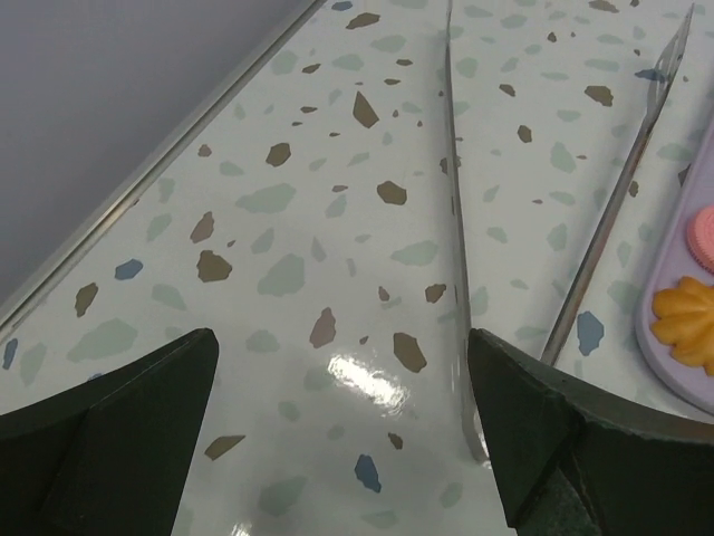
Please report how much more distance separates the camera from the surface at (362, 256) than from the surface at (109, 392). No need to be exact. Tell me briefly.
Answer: The surface at (362, 256) is farther by 14cm.
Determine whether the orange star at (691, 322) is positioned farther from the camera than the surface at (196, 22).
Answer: No
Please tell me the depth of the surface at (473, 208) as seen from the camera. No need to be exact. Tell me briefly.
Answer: Close to 24cm.
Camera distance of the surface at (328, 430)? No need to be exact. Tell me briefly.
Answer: It's about 19cm away.
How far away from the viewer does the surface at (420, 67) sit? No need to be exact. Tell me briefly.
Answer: That's 29cm.
